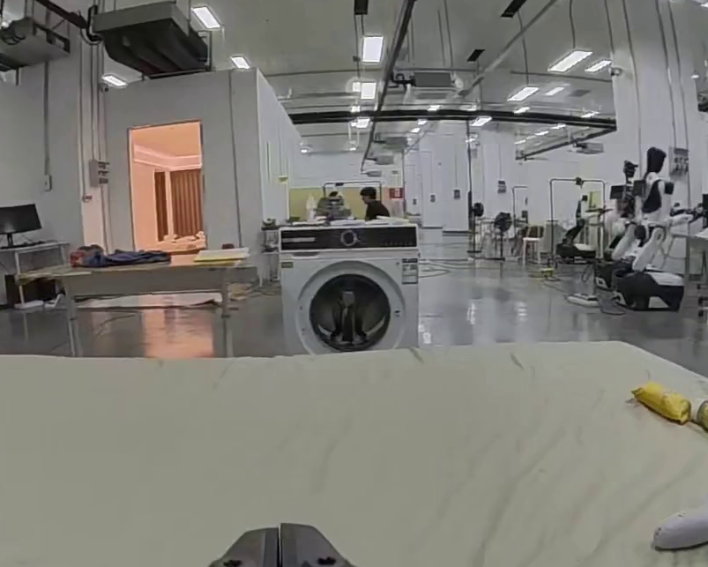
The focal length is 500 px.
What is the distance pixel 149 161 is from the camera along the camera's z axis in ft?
22.499

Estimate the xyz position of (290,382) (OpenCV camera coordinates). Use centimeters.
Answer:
(-12.3, 19.4, 96.3)

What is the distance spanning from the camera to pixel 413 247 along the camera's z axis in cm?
211.7

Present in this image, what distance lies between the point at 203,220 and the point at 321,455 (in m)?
6.687

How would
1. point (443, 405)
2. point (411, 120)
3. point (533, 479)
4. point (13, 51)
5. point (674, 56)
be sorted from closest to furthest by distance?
point (533, 479), point (443, 405), point (13, 51), point (674, 56), point (411, 120)

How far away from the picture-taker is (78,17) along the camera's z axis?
16.311ft

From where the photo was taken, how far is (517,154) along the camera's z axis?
8.055 meters

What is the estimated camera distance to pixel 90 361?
1.087m

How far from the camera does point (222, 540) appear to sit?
0.459 metres

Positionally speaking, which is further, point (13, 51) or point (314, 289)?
point (13, 51)

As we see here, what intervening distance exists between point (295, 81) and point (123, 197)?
3.707m

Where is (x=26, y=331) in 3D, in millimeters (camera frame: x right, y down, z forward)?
(-3167, 434, 4157)

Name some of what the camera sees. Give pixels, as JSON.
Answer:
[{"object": "washing machine", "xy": [347, 298]}]

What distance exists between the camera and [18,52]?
5029 mm

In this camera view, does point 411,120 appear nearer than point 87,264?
No

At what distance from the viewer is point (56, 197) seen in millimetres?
5994

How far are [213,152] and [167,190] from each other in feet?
3.017

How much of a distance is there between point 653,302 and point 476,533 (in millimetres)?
4853
